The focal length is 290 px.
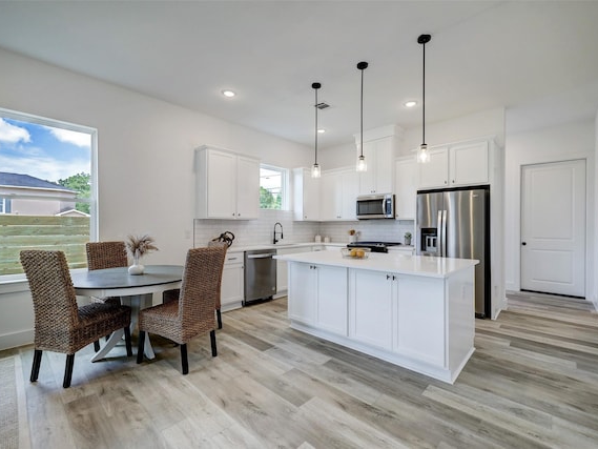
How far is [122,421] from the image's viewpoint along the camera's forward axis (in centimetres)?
191

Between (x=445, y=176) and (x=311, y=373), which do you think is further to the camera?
(x=445, y=176)

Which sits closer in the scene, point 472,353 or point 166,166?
point 472,353

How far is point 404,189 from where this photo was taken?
4821mm

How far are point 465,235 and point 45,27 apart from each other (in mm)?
5067

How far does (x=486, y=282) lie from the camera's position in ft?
12.4

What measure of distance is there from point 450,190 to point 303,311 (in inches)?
110

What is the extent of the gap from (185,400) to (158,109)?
364cm

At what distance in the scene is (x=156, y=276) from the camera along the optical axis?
2.83 metres

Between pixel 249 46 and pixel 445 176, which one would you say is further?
pixel 445 176

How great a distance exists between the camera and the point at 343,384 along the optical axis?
2.29 meters

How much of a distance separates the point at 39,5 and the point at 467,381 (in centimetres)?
457

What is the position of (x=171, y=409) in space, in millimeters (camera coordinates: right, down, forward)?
(-873, 1274, 2026)

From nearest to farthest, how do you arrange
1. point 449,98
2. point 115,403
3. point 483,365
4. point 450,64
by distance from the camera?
point 115,403 → point 483,365 → point 450,64 → point 449,98

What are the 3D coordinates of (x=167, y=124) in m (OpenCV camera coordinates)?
(-1.86, -1.41, 4.18)

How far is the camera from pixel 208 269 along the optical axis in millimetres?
2686

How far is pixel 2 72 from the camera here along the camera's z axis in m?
2.99

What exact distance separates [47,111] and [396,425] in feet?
14.5

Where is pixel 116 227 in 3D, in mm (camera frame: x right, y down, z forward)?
(-2261, 41, 3672)

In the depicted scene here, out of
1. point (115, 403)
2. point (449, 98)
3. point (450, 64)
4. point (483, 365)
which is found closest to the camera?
point (115, 403)

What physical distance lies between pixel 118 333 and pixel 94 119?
2513 millimetres

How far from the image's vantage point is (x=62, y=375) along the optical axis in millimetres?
2486

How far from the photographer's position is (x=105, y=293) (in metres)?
2.34
